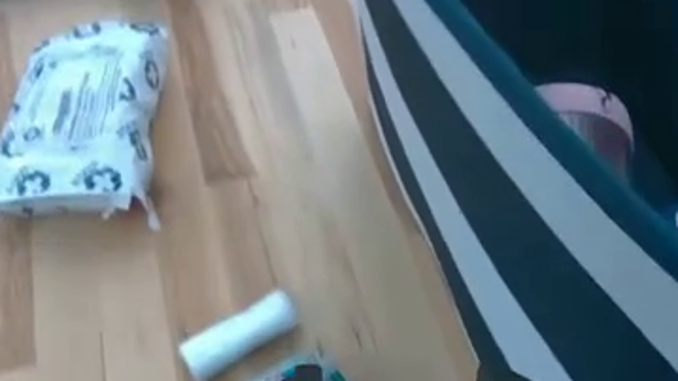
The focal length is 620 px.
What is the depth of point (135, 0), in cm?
57.7
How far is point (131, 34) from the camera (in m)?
0.481
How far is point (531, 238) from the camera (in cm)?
20.9
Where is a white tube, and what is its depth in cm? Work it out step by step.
Pixel: (216, 347)
Endpoints: (185, 365), (293, 306)
Size in pixels = √((293 − 185)² + (365 − 306)²) = 123 px
Physical size ≈ 7.6 cm
Depth = focal length × physical size ÷ size in pixels = 620 × 7.6 ÷ 123 = 38.3 cm
